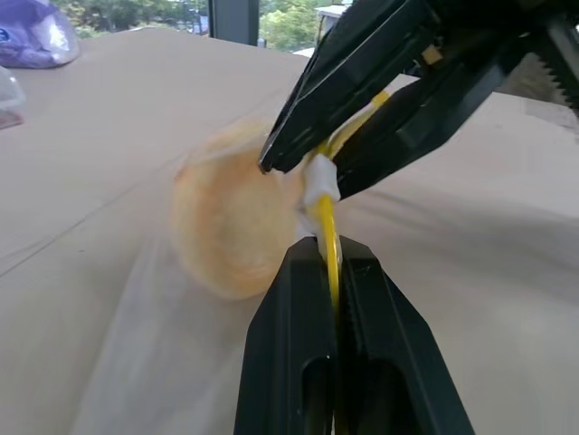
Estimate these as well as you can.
Please determine how far apart point (109, 282) and point (339, 259) are.
a: 14 cm
b: 22 cm
=> a
Say whether point (263, 151) is located less than 20 cm from the camera that shot this.
a: Yes
b: No
=> a
Between point (339, 265) and point (90, 342), which is at greater depth?
a: point (90, 342)
b: point (339, 265)
=> a
Measure how far point (118, 413) and point (339, 265) are from each other.
a: 3 cm
b: 24 cm
c: 5 cm
d: 11 cm
=> d
How much distance lies between point (263, 151) and point (374, 18), point to point?
a: 4 cm
b: 7 cm
=> a
ok so point (374, 18) and point (118, 413), which one is further away from the camera in this shot
a: point (374, 18)
b: point (118, 413)
=> b
